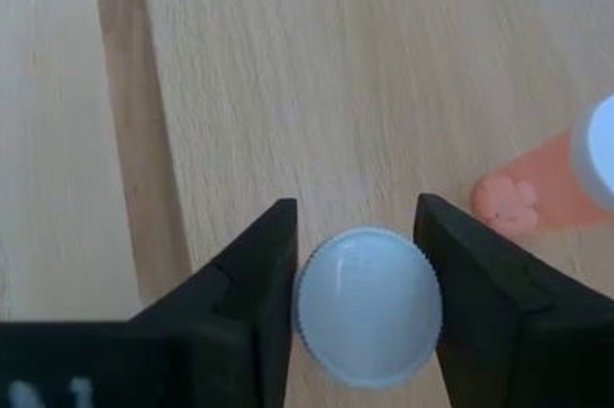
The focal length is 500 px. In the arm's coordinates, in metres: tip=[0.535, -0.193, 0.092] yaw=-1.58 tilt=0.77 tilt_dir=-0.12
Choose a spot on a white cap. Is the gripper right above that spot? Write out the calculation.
White cap: at (368, 306)
Where the gripper would land: (325, 253)
Error right in the image: about -0.002 m
Error up in the image: about -0.019 m
Image right, in the arm's axes = (cos(yaw), sin(yaw)) = (cos(-1.58), sin(-1.58)) = (-0.009, -1.000)
Image up, in the arm's axes = (-sin(yaw), cos(yaw)) = (1.000, -0.009)
Move = error right * image right + error up * image up = -0.002 * (-0.009, -1.000) + (-0.019) * (1.000, -0.009) = (-0.019, 0.002) m
Goal = tip + move = (0.535, -0.193) + (-0.019, 0.002) = (0.516, -0.191) m
Distance to move = sqrt((-0.019)^2 + 0.002^2) = 0.019 m
Lined up (within 0.02 m)? 0.019 < 0.02, so yes
